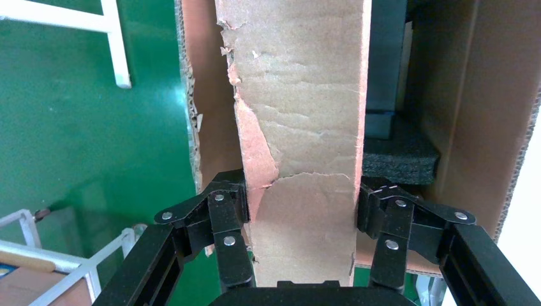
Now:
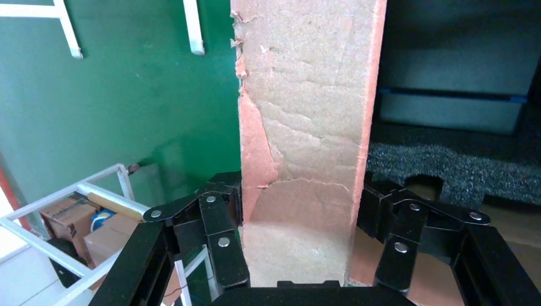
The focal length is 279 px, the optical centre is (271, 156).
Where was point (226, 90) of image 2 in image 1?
[157, 123]
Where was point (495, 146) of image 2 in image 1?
[378, 146]
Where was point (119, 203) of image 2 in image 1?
[24, 253]
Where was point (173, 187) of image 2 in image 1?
[95, 231]
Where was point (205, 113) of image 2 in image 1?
[131, 148]
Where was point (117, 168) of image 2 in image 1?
[20, 215]
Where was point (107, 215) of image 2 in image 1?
[5, 271]
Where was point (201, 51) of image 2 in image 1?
[128, 85]
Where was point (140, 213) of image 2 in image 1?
[54, 263]
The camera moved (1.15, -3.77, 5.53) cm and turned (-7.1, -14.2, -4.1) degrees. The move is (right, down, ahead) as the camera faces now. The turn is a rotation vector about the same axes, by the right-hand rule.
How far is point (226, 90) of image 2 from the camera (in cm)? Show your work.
In image 1: (157, 123)
Lens distortion: small
With the camera's turn undone = (157, 123) rotated by (7.1, 14.2, 4.1) degrees = (234, 85)
Disparity in x = 234 - 226 = 8 px, too small to triangulate
Estimated depth ≈ 137.7 cm
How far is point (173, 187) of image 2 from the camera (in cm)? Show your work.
In image 1: (95, 231)
Lens distortion: small
With the camera's turn undone = (95, 231) rotated by (7.1, 14.2, 4.1) degrees = (180, 180)
Disparity in x = 180 - 173 = 7 px, too small to triangulate
Estimated depth ≈ 201.0 cm
